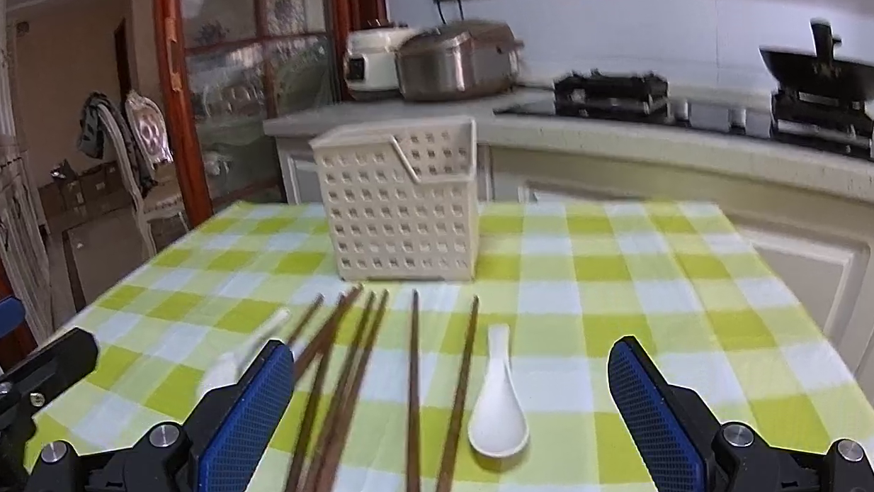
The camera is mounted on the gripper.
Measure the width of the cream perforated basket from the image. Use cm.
14.7 cm.
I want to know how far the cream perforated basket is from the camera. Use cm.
39.1 cm.
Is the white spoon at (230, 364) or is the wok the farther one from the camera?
The wok.
